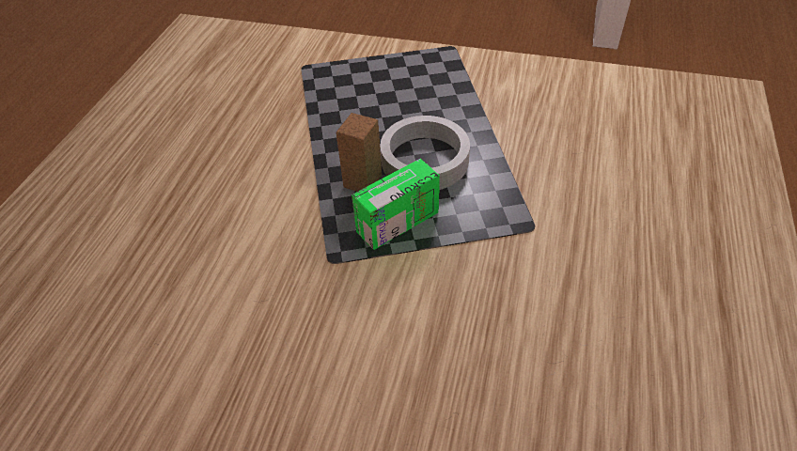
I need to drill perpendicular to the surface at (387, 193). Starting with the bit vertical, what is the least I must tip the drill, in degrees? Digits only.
0
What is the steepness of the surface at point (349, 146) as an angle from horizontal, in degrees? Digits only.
90
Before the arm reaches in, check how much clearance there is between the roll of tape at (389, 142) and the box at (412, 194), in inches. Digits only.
0.3
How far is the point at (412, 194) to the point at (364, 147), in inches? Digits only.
2.7
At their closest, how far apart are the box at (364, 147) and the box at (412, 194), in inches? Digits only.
1.3
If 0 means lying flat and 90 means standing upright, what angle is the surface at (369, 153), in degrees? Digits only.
90
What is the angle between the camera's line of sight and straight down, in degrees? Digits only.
41
